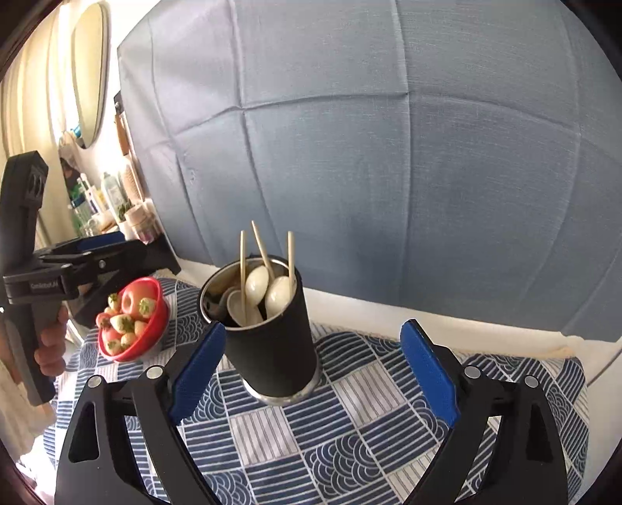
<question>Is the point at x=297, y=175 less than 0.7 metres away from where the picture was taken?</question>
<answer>yep</answer>
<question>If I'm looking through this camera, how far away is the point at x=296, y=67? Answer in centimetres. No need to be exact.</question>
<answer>about 21 centimetres</answer>
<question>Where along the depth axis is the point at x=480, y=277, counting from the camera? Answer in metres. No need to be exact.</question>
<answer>about 0.26 metres</answer>
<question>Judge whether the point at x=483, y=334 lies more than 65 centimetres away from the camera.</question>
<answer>nope</answer>
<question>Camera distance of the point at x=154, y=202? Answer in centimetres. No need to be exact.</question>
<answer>about 49 centimetres</answer>
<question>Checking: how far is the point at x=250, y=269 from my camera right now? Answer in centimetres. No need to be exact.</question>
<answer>about 26 centimetres</answer>
